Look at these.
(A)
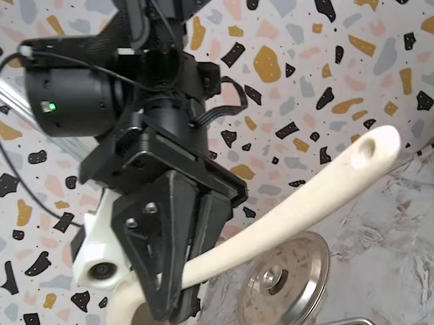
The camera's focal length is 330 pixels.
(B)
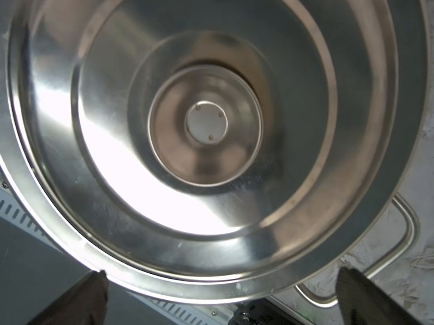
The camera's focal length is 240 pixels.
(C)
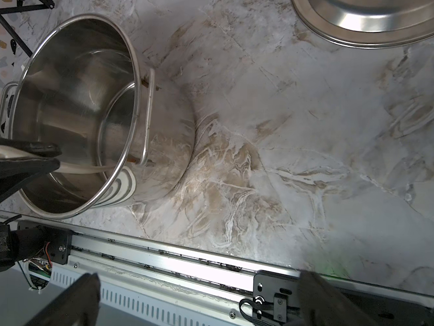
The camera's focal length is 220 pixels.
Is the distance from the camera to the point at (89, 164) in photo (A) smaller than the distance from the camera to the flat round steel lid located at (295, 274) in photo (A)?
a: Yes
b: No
a
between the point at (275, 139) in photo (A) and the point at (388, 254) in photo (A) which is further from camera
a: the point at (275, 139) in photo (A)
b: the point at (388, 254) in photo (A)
a
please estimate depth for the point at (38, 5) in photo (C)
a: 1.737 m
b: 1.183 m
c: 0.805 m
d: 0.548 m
d
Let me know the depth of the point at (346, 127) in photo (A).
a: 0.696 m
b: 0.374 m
a
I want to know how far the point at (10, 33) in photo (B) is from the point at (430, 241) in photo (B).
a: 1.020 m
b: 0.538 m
b
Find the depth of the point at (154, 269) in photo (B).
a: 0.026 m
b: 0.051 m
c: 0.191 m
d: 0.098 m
c
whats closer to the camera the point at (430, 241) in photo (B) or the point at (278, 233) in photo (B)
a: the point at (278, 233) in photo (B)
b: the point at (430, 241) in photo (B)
a
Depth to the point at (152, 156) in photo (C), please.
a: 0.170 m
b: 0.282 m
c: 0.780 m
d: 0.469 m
b
